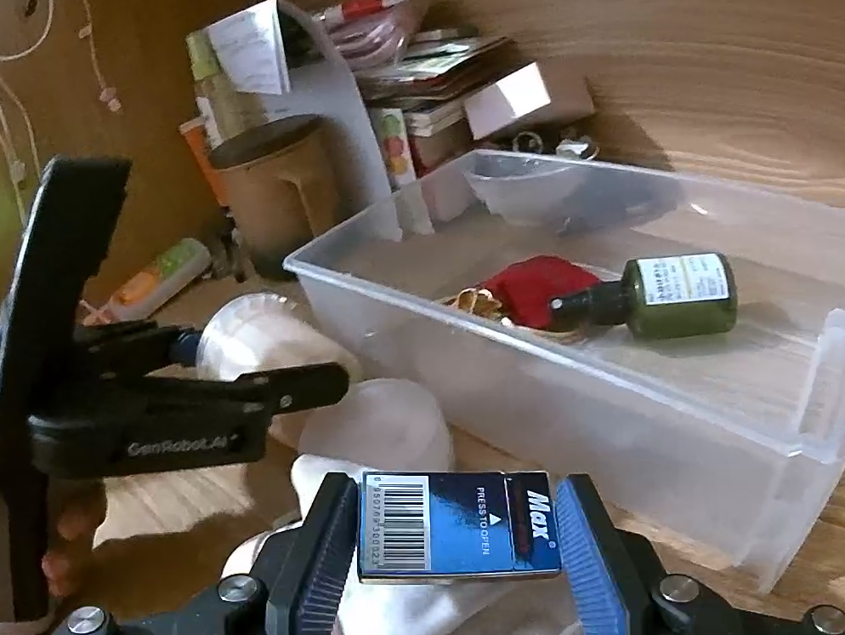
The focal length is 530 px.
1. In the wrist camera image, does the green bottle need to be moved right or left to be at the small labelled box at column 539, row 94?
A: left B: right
A
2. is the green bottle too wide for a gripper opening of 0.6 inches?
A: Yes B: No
A
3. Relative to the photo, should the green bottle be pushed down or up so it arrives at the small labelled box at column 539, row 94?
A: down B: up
B
